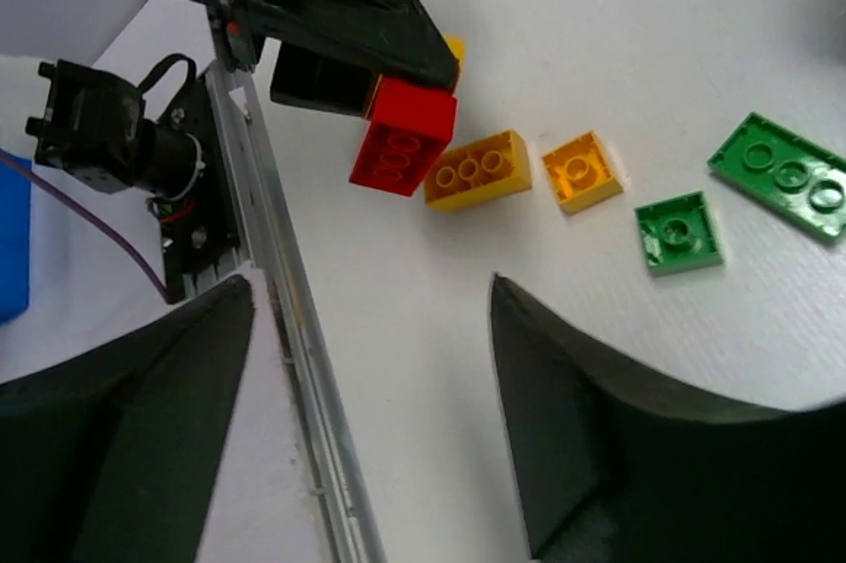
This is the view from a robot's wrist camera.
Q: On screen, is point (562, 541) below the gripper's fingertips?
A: Yes.
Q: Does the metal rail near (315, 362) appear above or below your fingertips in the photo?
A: In the photo, the metal rail near (315, 362) is below the fingertips.
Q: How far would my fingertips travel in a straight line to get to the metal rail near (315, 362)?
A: Approximately 11.4 inches.
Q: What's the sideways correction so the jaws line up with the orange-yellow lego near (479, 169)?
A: Estimate: 2.2 inches to the right.
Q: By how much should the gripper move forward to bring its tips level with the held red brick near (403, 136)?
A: Approximately 3.3 inches.
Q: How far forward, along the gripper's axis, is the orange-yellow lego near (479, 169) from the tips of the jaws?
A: About 6.4 inches, forward only.
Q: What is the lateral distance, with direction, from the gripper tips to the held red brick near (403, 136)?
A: 0.3 inches to the right, more or less.
